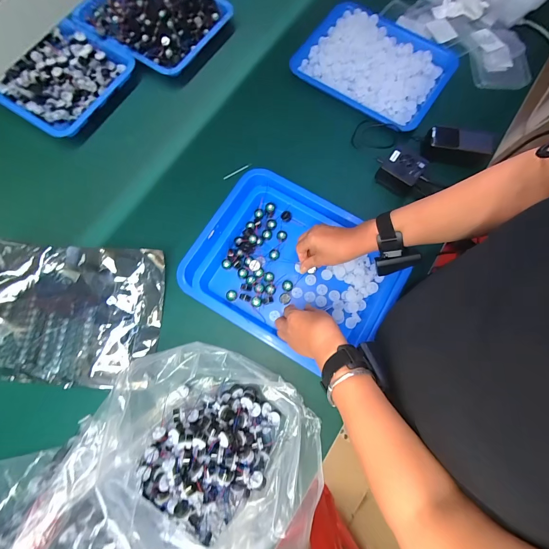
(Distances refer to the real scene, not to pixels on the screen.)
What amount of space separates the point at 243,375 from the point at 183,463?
152mm

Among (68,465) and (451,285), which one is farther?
(68,465)

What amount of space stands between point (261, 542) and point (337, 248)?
431mm

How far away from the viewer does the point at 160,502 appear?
1.350ft

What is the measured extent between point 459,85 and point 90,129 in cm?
85.8

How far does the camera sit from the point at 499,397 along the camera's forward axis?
7.66 inches

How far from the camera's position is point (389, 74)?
2.110 ft

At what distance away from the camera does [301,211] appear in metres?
0.58

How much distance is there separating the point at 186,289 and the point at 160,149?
16.23 inches

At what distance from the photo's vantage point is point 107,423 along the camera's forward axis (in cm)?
44.1

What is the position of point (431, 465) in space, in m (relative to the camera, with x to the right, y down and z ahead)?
(0.142, 0.173, 0.257)

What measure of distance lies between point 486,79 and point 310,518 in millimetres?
965

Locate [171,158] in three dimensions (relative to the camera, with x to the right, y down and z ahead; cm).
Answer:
(-26.8, -30.1, 73.9)

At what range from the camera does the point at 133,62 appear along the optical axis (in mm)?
646

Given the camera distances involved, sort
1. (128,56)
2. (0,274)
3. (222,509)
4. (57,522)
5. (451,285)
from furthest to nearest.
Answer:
(128,56), (0,274), (222,509), (57,522), (451,285)

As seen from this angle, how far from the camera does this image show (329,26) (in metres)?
0.67

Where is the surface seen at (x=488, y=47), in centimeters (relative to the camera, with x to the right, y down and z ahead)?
(51.5, -54.7, 68.5)

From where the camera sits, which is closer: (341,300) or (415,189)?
(341,300)

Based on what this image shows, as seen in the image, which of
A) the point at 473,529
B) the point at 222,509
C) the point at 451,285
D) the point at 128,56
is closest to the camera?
the point at 473,529

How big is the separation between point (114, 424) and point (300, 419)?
29.6 centimetres

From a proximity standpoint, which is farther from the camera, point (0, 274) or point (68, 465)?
point (0, 274)

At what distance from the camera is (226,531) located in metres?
0.42

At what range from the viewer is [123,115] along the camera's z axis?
635mm
